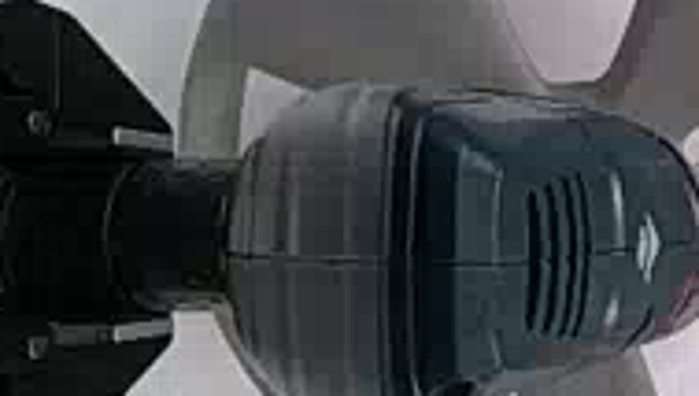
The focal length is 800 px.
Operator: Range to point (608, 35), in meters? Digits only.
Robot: 0.35
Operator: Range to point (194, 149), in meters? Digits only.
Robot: 0.30
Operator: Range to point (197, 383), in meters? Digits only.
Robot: 0.41
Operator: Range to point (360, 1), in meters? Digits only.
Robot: 0.26
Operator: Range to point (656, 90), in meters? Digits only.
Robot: 0.26
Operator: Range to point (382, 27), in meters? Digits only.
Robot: 0.26
